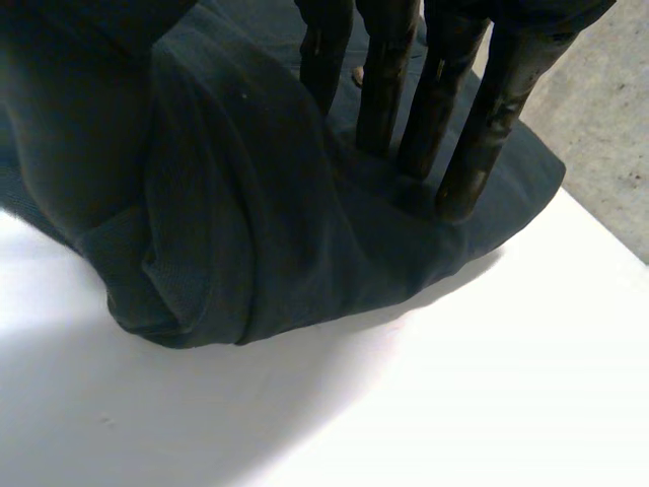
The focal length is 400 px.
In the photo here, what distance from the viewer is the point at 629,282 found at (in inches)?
16.51

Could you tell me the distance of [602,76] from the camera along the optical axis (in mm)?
597

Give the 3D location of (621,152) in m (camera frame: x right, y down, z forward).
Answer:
(0.447, -0.130, 0.589)

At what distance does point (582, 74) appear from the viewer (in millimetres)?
613

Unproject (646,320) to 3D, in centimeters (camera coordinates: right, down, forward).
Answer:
(27.6, 6.8, 33.6)

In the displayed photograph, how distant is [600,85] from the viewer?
1.963 feet

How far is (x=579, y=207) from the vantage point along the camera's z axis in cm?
60.1

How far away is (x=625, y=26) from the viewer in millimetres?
574

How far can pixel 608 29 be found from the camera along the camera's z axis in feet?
1.926

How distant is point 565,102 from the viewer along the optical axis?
2.075 ft

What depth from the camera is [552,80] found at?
2.104ft

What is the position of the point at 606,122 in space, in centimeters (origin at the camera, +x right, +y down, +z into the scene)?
(43.2, -17.8, 59.7)
